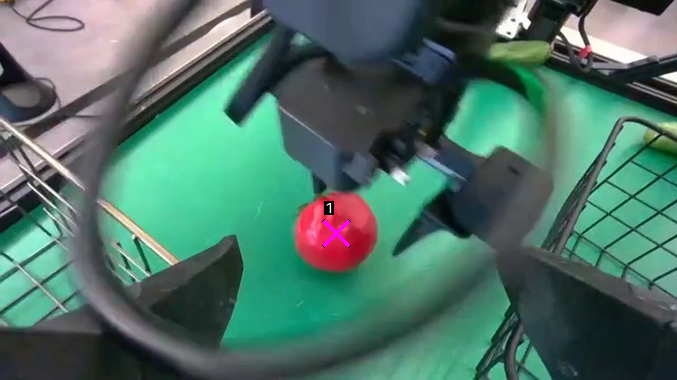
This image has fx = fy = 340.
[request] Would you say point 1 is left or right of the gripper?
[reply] left
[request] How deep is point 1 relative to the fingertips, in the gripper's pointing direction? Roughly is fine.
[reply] 137 mm
